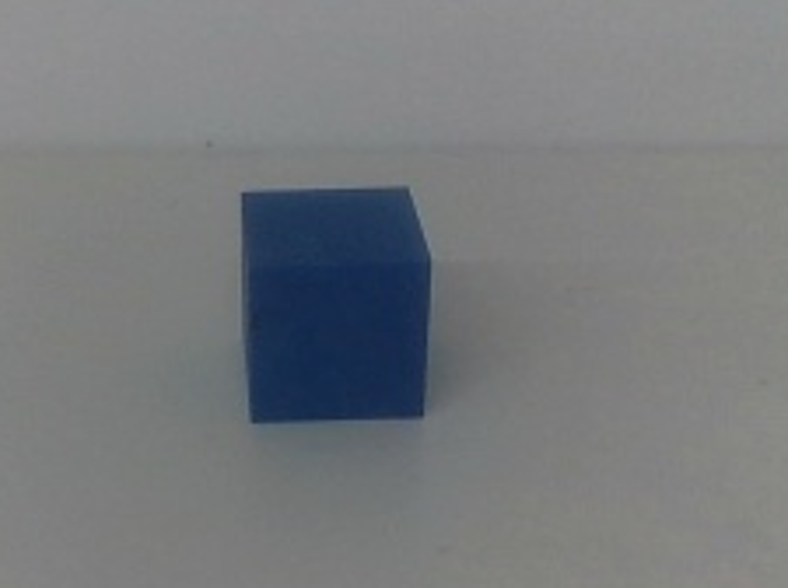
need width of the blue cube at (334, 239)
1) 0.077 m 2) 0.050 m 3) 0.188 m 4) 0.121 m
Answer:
2
